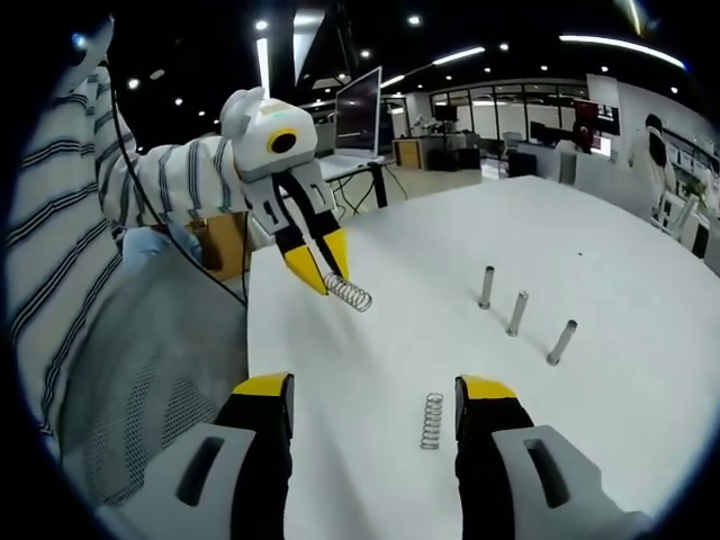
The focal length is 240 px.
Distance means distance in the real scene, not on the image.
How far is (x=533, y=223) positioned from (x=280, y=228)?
1.793 feet

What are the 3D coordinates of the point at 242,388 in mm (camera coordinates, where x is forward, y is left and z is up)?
(84, 55, -49)

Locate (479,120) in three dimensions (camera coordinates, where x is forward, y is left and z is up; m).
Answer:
(4.299, -2.576, 3.606)

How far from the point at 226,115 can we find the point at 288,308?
28.2 cm

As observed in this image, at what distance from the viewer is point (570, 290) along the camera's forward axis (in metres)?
0.27

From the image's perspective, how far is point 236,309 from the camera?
348 millimetres

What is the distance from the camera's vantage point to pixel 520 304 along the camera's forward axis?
0.703ft

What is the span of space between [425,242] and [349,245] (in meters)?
0.16

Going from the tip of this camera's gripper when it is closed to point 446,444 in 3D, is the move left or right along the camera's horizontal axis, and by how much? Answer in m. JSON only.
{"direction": "right", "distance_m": 0.061}

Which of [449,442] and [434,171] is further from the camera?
[434,171]

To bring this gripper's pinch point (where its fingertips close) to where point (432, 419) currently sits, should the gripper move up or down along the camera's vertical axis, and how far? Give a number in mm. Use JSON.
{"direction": "down", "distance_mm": 68}

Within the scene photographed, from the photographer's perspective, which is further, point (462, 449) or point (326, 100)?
point (326, 100)

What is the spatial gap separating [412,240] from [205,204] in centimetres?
37.3

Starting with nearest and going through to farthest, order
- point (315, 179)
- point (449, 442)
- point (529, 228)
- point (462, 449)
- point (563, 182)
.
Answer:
point (462, 449) < point (449, 442) < point (315, 179) < point (529, 228) < point (563, 182)

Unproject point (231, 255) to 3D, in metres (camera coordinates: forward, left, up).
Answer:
(1.947, 1.284, 0.177)

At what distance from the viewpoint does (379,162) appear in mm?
521

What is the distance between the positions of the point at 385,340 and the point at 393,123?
6.13 metres

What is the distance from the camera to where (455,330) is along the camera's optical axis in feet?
0.87

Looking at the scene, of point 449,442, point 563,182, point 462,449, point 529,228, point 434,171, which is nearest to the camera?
point 462,449

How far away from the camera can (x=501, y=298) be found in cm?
29.1

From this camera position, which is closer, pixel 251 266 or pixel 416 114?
pixel 251 266

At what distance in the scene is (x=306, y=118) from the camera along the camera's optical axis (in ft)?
0.53

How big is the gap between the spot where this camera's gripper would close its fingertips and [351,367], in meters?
0.13

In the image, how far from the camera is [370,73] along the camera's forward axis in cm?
43.8

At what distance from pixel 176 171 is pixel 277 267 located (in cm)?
30.0

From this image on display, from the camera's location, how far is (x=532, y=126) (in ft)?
11.07

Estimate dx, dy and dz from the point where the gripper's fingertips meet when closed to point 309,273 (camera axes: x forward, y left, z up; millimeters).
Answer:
(72, 54, 63)
